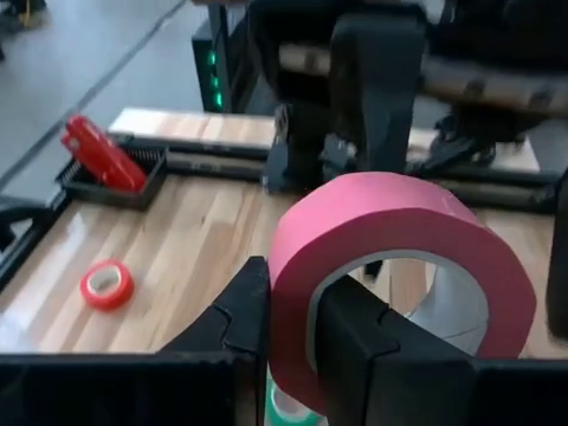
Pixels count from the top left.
If the red stapler and the pink tape roll near column 376, row 212 swapped places, on which side of the pink tape roll near column 376, row 212 would the red stapler then be in the image, left or right?
Right
Would pushing the red stapler away from the pink tape roll near column 376, row 212 send it rightward in this image?
No
Does reaching the pink tape roll near column 376, row 212 with the camera take a longer move than reaching the red roll near column 105, row 288?
No
Is the red roll near column 105, row 288 neither left of the centre nor in the exact middle of the photo?
No
To bring the camera into contact with one of the red stapler or the pink tape roll near column 376, row 212, which needs less travel?
The pink tape roll
Which is safer from a crop that removes the top part of the photo, the red roll near column 105, row 288 or the red stapler?
The red roll
